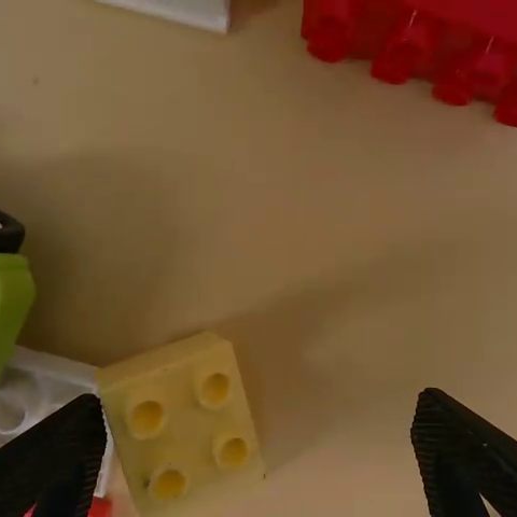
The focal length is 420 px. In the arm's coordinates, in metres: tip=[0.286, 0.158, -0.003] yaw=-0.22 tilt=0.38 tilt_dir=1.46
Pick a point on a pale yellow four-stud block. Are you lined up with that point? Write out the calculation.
Pale yellow four-stud block: at (185, 420)
Going straight down, the gripper lands at: (264, 374)
Error right in the image ~ -0.018 m
Error up in the image ~ -0.003 m
Image right, in the arm's axes = (cos(yaw), sin(yaw)) = (cos(-0.22), sin(-0.22)) = (0.976, -0.218)
Image up, in the arm's axes = (-sin(yaw), cos(yaw)) = (0.218, 0.976)
Move = error right * image right + error up * image up = -0.018 * (0.976, -0.218) + (-0.003) * (0.218, 0.976) = (-0.018, 0.001) m
Goal = tip + move = (0.286, 0.158) + (-0.018, 0.001) = (0.268, 0.159) m
Distance to move = sqrt((-0.018)**2 + 0.001**2) = 0.018 m
Lined up (within 0.02 m)? 0.018 < 0.02, so yes
